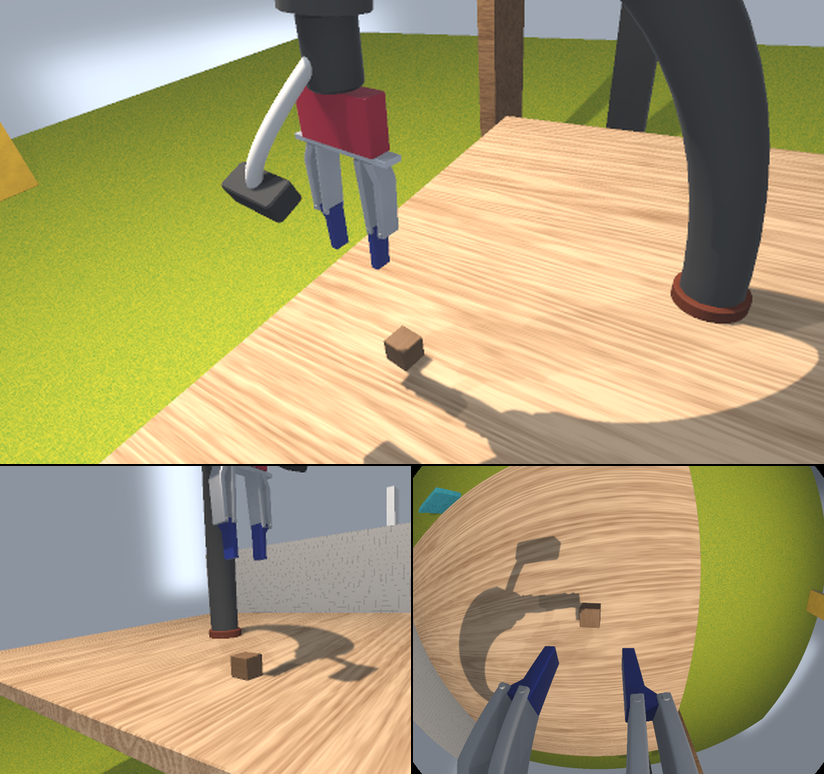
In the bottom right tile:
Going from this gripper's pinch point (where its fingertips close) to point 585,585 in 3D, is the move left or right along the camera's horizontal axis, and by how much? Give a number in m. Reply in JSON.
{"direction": "left", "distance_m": 0.034}

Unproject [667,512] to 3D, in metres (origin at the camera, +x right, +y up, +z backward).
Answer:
(0.087, 0.190, -0.219)

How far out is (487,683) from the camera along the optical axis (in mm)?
356

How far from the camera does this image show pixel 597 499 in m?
0.20

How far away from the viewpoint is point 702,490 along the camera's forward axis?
72.1 cm

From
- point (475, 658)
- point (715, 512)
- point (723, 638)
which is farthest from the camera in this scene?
point (723, 638)

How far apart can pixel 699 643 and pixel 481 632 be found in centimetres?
141.1

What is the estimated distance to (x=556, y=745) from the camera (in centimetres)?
53.2

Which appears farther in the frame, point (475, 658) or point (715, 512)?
point (715, 512)

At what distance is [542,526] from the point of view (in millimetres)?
216

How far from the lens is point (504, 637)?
0.29 m

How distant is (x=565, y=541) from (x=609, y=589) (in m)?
0.12

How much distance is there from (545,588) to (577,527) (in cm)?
12.2

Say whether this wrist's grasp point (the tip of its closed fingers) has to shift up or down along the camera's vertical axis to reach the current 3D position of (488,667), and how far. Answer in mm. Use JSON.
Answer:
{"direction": "down", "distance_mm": 112}

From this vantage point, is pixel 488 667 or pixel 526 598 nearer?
pixel 526 598

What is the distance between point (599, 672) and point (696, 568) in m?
0.30

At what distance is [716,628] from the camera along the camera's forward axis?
116.5 cm

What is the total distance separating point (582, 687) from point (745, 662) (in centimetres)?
197.0

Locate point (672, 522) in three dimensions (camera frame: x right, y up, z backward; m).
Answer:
(0.096, 0.174, -0.227)

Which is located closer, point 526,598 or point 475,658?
point 526,598

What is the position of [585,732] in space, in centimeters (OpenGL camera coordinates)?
(-12.4, -42.1, -46.6)

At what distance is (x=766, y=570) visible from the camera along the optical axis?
3.180ft

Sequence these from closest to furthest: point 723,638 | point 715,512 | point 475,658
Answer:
1. point 475,658
2. point 715,512
3. point 723,638

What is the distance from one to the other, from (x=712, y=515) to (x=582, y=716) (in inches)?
54.05

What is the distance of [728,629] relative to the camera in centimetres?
118.5

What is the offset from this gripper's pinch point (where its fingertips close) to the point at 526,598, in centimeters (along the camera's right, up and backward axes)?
(-15.7, 6.9, -14.9)

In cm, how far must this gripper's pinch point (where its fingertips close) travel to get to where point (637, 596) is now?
18.7
